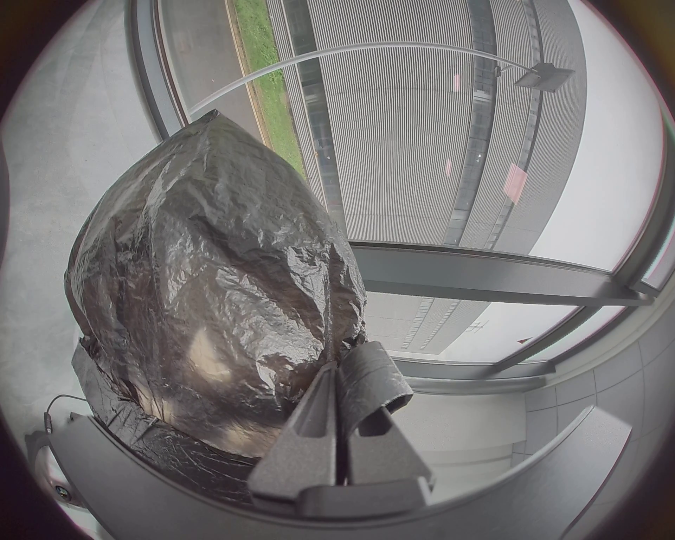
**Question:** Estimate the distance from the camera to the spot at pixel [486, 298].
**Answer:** 48.9 centimeters.

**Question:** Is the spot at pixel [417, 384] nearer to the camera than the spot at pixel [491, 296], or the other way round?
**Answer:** The spot at pixel [491, 296].

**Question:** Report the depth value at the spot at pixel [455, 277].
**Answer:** 51.6 centimeters.

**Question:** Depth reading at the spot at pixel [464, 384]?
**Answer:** 162.0 centimeters.

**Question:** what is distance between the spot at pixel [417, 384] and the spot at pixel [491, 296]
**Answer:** 177.8 centimeters.

